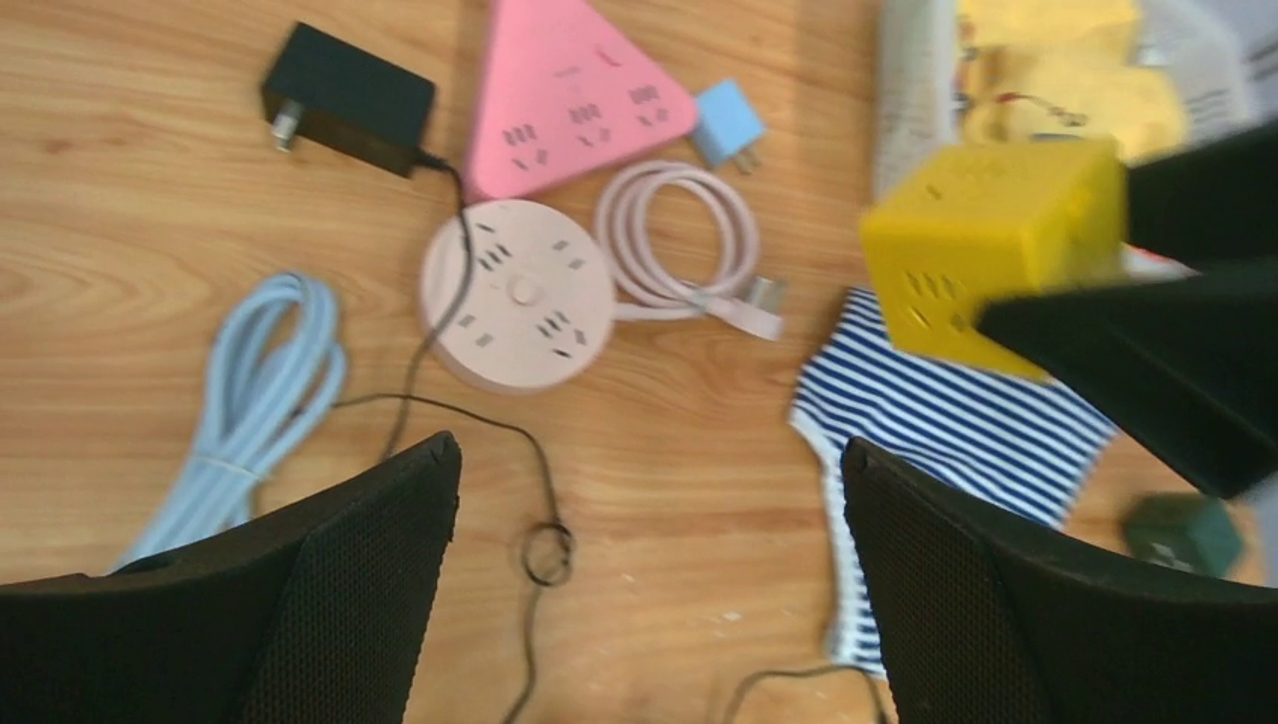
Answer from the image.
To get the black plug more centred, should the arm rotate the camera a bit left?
Yes.
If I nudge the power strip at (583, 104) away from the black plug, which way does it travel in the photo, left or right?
Right.
